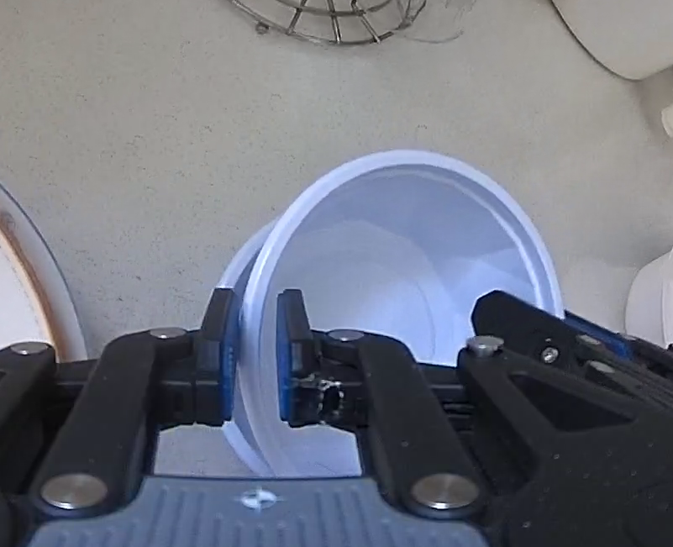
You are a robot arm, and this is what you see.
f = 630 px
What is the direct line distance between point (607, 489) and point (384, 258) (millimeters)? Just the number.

156

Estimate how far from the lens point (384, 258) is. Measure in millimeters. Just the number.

217

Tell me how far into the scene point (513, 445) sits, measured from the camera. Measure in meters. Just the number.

0.079

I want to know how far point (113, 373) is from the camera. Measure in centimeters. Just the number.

9.1

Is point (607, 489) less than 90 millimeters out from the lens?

yes

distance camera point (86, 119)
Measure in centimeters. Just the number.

25.0

